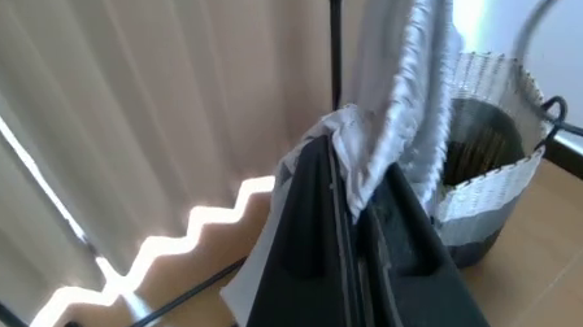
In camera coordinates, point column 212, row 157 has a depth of 1198 mm.
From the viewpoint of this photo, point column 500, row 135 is 1210 mm away.
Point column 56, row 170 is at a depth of 949 mm.
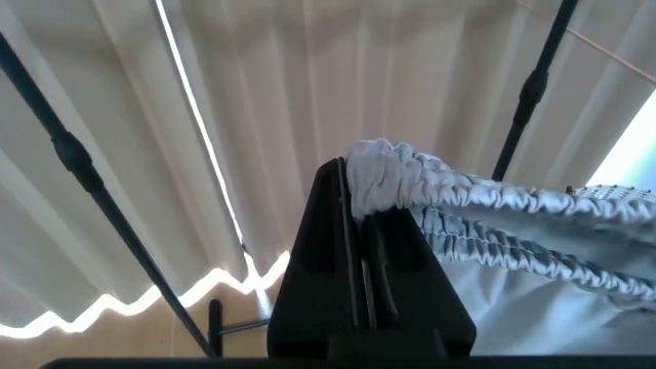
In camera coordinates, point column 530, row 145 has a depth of 1082 mm.
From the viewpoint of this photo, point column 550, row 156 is 1142 mm away.
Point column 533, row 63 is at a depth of 860 mm.
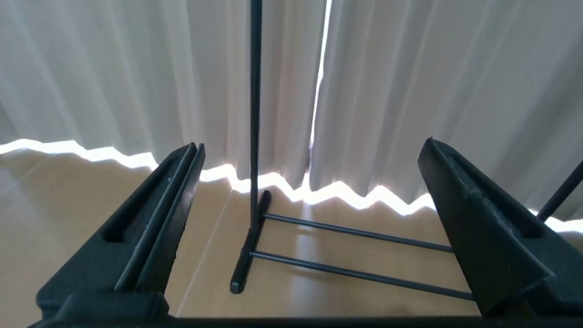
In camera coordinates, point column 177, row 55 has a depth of 970 mm.
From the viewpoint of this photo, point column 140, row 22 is 913 mm away.
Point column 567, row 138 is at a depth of 878 mm.
